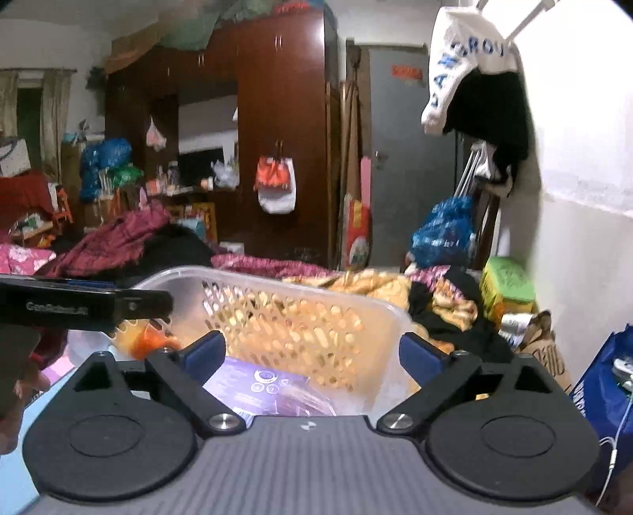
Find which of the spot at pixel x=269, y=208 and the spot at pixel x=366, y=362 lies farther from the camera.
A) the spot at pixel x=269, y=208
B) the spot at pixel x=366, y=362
A
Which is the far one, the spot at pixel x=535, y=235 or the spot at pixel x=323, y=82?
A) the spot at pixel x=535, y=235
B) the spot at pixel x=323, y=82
B
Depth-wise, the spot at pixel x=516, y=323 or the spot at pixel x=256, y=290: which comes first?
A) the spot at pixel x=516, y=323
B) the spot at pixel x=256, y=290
B
